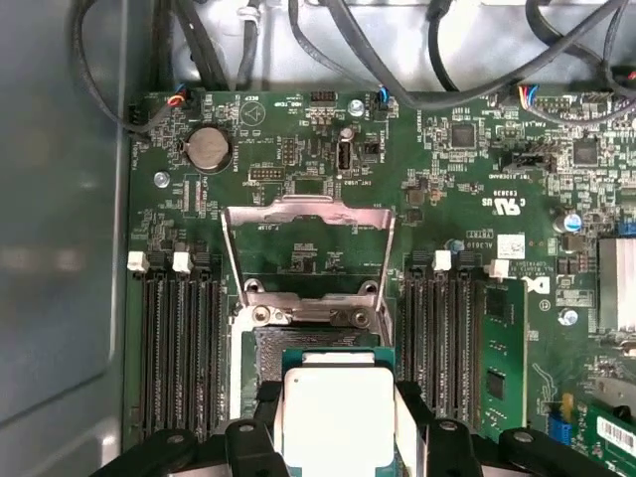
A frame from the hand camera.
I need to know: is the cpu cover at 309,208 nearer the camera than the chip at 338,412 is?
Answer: No
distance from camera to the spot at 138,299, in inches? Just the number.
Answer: 7.4
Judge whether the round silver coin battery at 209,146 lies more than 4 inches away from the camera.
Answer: Yes
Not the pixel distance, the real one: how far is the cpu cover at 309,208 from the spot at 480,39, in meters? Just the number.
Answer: 0.128
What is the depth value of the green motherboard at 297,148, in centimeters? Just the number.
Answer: 19.2
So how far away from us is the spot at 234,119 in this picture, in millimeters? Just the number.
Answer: 193
